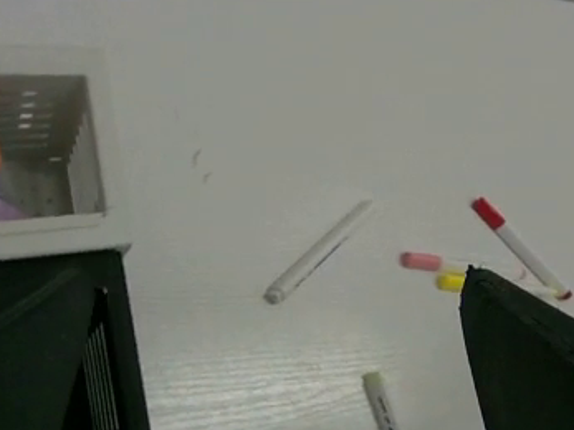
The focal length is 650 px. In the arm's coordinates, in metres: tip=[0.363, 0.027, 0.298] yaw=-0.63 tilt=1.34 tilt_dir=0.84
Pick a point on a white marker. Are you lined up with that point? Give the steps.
White marker: pixel (313, 258)
Where the gripper would land if it went straight down: (139, 392)
Error right in the picture: about 0.142 m
Error up in the picture: about 0.127 m
Picture right, in the arm's axes = (cos(yaw), sin(yaw)) = (cos(-0.63), sin(-0.63)) = (0.808, -0.589)
Picture up, in the arm's axes = (-sin(yaw), cos(yaw)) = (0.589, 0.808)
Move = error right * picture right + error up * picture up = 0.142 * (0.808, -0.589) + 0.127 * (0.589, 0.808) = (0.190, 0.019) m
Goal = tip + move = (0.363, 0.027) + (0.190, 0.019) = (0.553, 0.046) m
Distance to move = sqrt(0.190^2 + 0.019^2) = 0.191 m
Lined up (within 0.02 m)? 0.191 >= 0.02, so no
